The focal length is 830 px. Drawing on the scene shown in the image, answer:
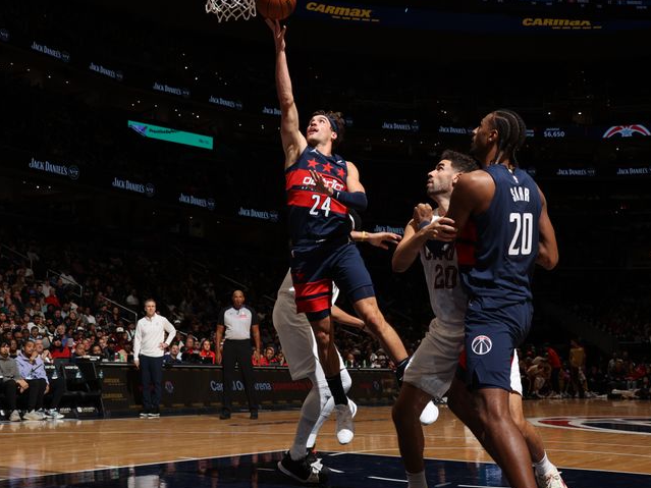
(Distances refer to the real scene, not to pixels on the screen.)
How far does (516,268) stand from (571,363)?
948 inches

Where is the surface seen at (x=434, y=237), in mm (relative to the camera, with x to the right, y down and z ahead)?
(543, -31, 4146)

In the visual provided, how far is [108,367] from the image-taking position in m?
14.5

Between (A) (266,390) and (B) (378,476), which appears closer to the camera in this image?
(B) (378,476)

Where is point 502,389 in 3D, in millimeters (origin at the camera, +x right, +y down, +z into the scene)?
(815, 669, 3830)

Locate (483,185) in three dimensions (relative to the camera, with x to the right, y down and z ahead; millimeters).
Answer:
(766, -282, 4035)

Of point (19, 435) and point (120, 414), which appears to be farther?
point (120, 414)

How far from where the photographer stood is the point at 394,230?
1485 inches

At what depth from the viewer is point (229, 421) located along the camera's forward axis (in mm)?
12875

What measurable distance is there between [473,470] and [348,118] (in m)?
31.8

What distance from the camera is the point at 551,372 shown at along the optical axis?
26047mm

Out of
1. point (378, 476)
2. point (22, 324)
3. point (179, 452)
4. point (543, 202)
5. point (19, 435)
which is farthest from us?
point (22, 324)

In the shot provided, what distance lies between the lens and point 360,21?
35.6 m

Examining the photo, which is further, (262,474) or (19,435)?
(19,435)

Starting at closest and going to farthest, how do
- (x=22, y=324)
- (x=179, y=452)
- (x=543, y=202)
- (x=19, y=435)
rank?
(x=543, y=202) < (x=179, y=452) < (x=19, y=435) < (x=22, y=324)

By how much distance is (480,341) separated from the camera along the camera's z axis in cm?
391

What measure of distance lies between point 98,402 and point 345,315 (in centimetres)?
888

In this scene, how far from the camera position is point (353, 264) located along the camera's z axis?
592 centimetres

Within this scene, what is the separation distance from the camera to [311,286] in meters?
5.84

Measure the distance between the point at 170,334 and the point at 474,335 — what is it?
10884 millimetres

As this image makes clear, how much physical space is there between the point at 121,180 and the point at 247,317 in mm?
16461

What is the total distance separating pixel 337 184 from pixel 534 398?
802 inches

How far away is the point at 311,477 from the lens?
5707 mm
